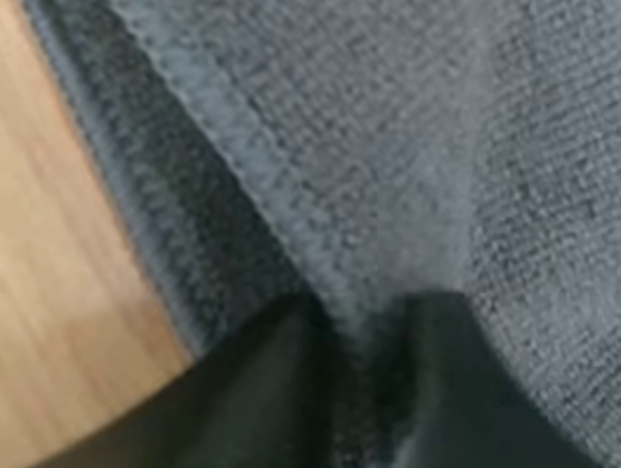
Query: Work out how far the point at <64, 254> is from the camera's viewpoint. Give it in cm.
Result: 12.3 centimetres
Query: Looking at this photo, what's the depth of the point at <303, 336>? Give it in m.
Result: 0.116 metres
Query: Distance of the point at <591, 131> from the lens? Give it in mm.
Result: 136 millimetres
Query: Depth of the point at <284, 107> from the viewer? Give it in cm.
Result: 12.1 centimetres
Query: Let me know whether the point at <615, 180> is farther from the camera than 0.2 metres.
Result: No
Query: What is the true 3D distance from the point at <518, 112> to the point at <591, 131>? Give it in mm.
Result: 13 millimetres
